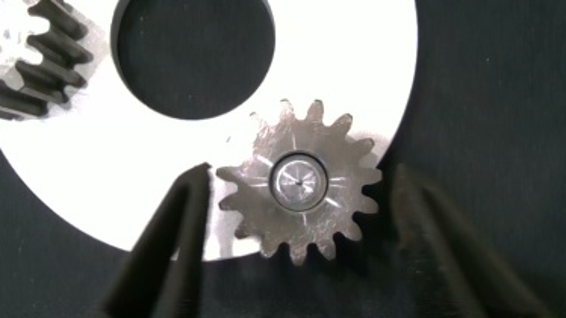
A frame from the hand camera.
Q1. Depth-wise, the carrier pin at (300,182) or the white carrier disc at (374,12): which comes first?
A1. the carrier pin

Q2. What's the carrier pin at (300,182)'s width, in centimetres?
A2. 1.5 cm

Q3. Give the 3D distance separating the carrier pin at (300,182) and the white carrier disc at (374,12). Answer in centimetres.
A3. 6.5 cm

